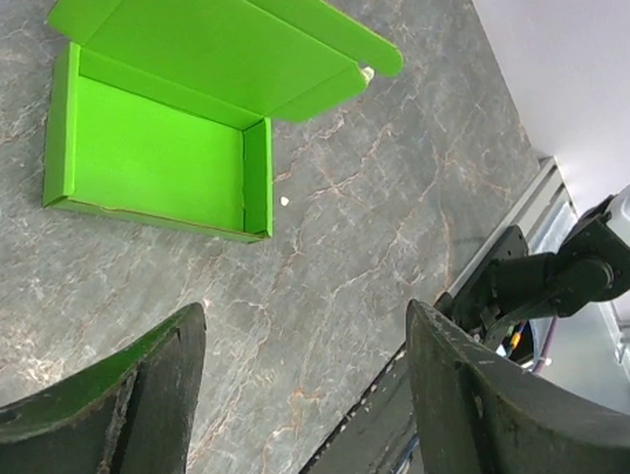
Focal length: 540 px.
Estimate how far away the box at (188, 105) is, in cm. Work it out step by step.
Physical size ≈ 14.3 cm
Edges: (48, 16), (270, 157)
Size in pixels = √((270 - 48)² + (157 - 16)²) = 263 px
Distance from the camera = focal length · physical size / size in pixels = 540 · 14.3 / 263 = 29.4 cm
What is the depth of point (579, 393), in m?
0.653
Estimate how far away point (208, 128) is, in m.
0.340
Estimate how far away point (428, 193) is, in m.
0.512
